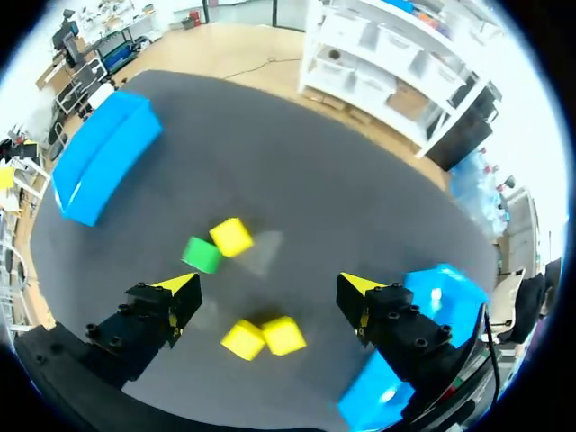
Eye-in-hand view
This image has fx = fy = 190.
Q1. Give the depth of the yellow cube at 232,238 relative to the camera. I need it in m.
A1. 0.187 m

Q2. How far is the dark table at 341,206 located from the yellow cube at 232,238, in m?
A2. 0.138 m

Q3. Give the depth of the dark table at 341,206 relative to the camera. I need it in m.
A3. 0.231 m

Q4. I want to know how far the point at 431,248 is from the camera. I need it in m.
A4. 0.214 m

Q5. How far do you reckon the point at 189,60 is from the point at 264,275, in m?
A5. 2.547 m

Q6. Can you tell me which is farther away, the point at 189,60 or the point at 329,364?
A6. the point at 189,60

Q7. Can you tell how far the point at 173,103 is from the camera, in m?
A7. 0.292 m

